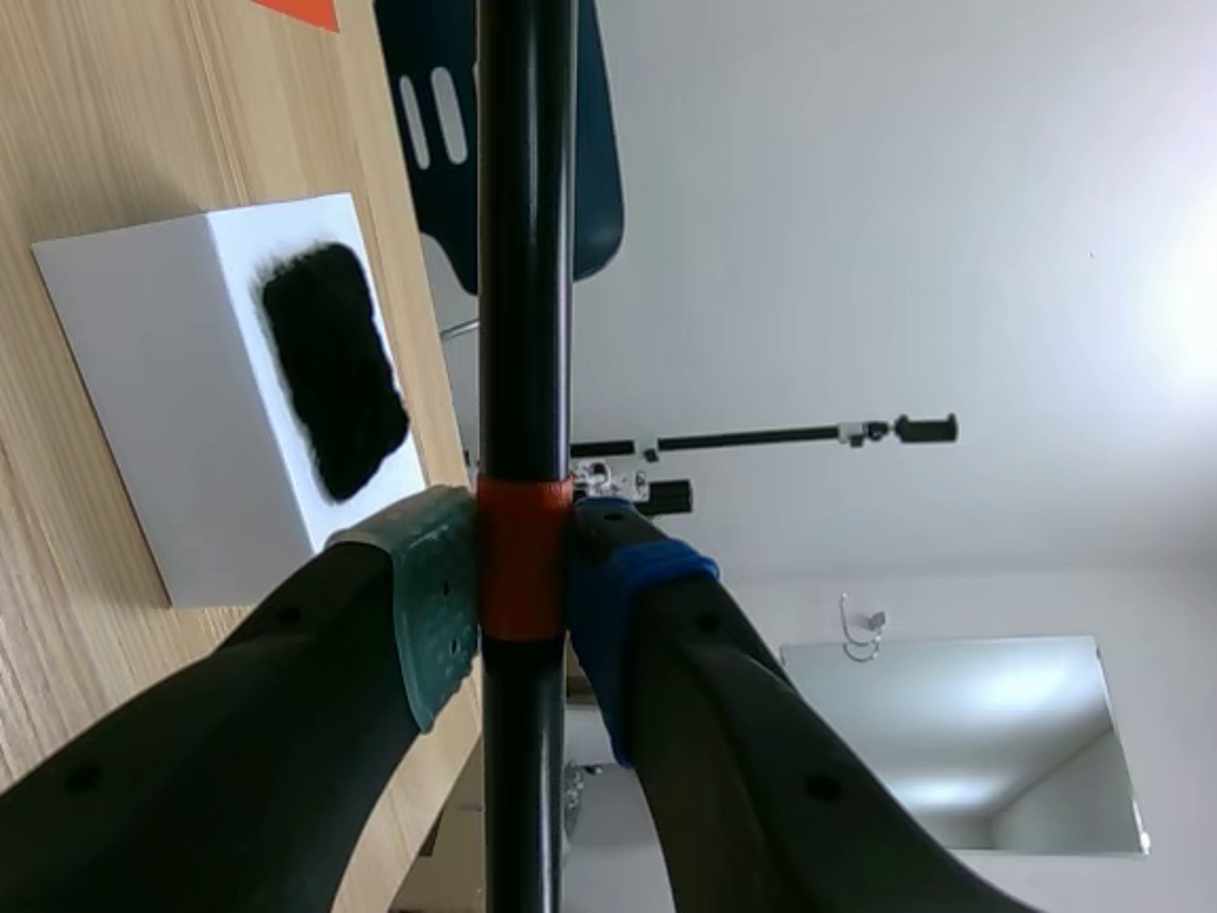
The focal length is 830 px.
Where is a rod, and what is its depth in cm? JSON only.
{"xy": [522, 252], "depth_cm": 9.7}
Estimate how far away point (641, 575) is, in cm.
9.4
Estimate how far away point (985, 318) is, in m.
1.732
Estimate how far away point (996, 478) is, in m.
1.999
